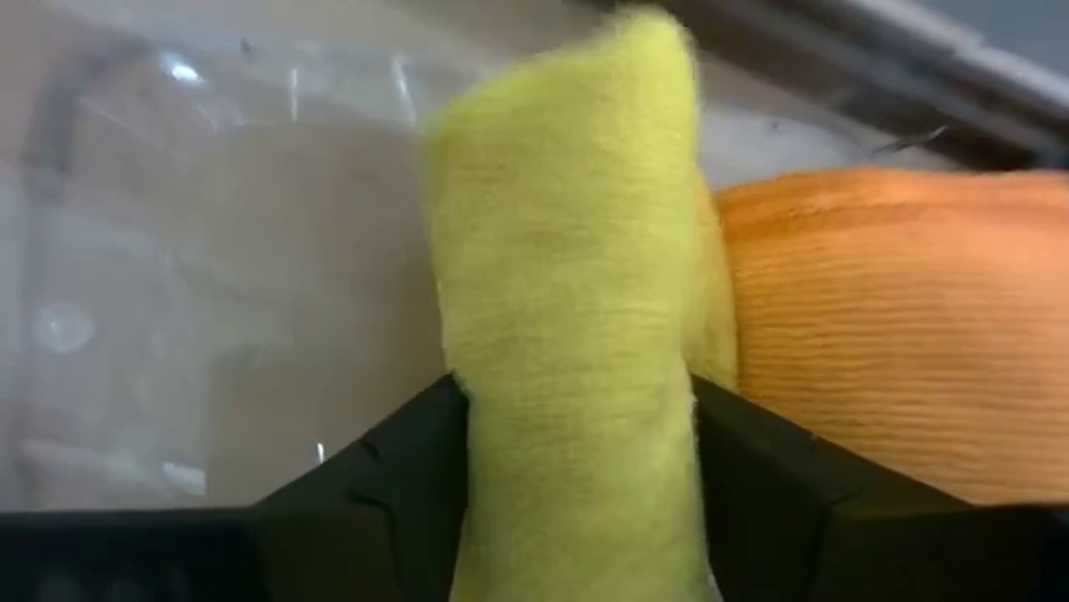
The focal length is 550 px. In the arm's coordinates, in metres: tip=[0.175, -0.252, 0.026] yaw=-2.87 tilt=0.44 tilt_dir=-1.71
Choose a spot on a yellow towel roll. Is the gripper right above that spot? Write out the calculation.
Yellow towel roll: at (568, 286)
Going straight down, the gripper lands at: (584, 391)
Gap right in the picture: about -0.009 m
Gap up in the picture: about 0.020 m
Picture right, in the arm's axes = (cos(yaw), sin(yaw)) = (cos(-2.87), sin(-2.87)) = (-0.963, -0.268)
Picture up, in the arm's axes = (-sin(yaw), cos(yaw)) = (0.268, -0.963)
Move = gap right * picture right + gap up * picture up = -0.009 * (-0.963, -0.268) + 0.020 * (0.268, -0.963) = (0.014, -0.017) m
New position = tip + move = (0.175, -0.252) + (0.014, -0.017) = (0.189, -0.269) m
Distance to move = sqrt(0.014^2 + (-0.017)^2) = 0.022 m
Lined up (within 0.02 m)? 0.022 >= 0.02, so no
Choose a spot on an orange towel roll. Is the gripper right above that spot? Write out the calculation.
Orange towel roll: at (904, 318)
Going straight down, the gripper lands at: (584, 391)
Gap right in the picture: about 0.052 m
Gap up in the picture: about 0.016 m
Picture right, in the arm's axes = (cos(yaw), sin(yaw)) = (cos(-2.87), sin(-2.87)) = (-0.963, -0.268)
Picture up, in the arm's axes = (-sin(yaw), cos(yaw)) = (0.268, -0.963)
Move = gap right * picture right + gap up * picture up = 0.052 * (-0.963, -0.268) + 0.016 * (0.268, -0.963) = (-0.046, -0.029) m
New position = tip + move = (0.175, -0.252) + (-0.046, -0.029) = (0.129, -0.281) m
Distance to move = sqrt((-0.046)^2 + (-0.029)^2) = 0.054 m
Lined up (within 0.02 m)? 0.054 >= 0.02, so no
